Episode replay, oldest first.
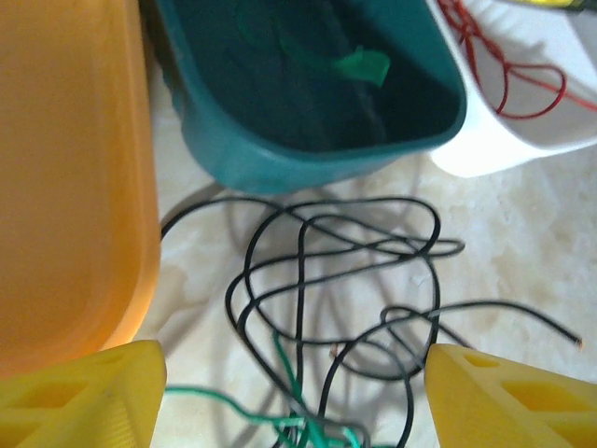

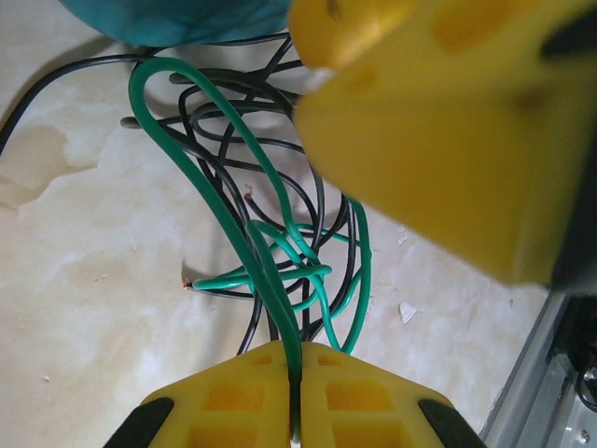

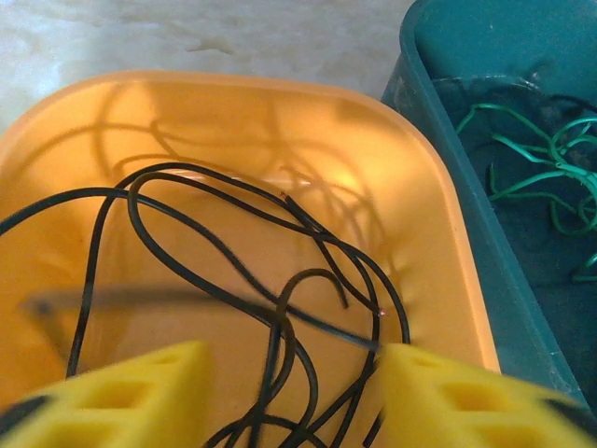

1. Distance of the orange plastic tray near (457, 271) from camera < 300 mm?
yes
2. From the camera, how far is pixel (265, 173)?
190 mm
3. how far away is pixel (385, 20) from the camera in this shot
275 mm
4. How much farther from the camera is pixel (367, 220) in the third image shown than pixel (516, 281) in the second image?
146 mm
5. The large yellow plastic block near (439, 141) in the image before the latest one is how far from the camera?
38 mm
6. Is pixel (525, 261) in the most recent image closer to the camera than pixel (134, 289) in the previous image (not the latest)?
no
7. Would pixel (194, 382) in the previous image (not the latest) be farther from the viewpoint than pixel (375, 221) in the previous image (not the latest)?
no
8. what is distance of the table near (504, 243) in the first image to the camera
281 mm
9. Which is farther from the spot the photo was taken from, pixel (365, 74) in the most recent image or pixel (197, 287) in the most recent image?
pixel (365, 74) in the most recent image
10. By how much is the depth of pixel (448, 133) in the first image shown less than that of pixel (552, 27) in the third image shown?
37 mm
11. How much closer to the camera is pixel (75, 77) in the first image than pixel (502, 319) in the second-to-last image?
97 mm
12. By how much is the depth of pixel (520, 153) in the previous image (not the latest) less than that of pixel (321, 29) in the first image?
233 mm
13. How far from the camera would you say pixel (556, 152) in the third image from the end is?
230 mm
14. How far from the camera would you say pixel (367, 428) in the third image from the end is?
193 mm
